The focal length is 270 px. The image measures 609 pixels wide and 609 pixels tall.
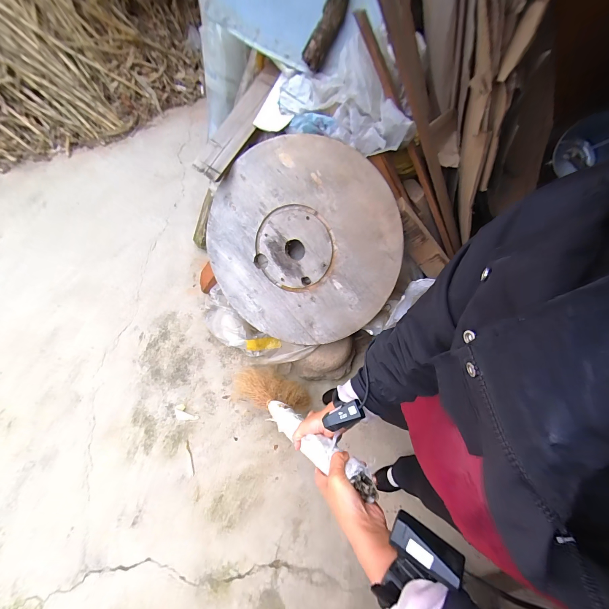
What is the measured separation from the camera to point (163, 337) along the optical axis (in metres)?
1.399

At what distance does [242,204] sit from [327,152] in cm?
37.6

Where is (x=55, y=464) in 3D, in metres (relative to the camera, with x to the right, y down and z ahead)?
(-1.061, 0.679, 1.163)

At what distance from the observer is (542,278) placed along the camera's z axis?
15.1 cm

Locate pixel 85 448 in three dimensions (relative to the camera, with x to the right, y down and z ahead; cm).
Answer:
(-93.4, 61.3, 116.8)

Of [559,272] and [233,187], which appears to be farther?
[233,187]

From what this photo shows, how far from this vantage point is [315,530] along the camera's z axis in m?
1.067

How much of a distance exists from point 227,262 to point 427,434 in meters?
0.955

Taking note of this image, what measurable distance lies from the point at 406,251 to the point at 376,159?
0.351 metres

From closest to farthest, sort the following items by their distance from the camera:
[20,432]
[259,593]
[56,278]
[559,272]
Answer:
1. [559,272]
2. [259,593]
3. [20,432]
4. [56,278]

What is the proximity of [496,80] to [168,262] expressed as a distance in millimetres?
1574

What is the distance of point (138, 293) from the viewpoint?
1476 mm

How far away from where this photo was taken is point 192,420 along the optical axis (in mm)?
1235

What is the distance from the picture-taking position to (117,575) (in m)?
1.010

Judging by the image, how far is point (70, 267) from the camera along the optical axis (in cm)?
171.5

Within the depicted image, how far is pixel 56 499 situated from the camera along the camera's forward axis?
1.107 metres

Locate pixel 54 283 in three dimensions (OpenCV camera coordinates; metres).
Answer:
(-1.542, -0.131, 1.687)

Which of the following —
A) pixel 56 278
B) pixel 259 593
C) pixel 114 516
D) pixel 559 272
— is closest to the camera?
pixel 559 272

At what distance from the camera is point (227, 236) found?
44.80 inches

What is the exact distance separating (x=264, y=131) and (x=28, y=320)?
5.451ft

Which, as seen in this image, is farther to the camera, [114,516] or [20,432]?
[20,432]

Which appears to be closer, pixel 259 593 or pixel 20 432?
pixel 259 593

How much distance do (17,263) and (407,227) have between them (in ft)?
7.305
